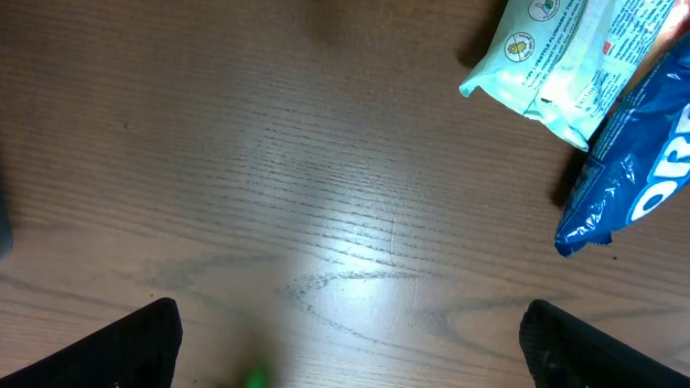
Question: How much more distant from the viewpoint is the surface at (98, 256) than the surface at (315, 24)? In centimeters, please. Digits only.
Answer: 7.3

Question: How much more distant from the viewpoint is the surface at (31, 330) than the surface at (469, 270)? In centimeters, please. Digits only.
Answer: 4.2

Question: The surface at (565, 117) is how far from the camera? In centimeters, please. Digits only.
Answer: 18.6

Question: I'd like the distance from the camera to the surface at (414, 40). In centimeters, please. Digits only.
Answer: 19.4

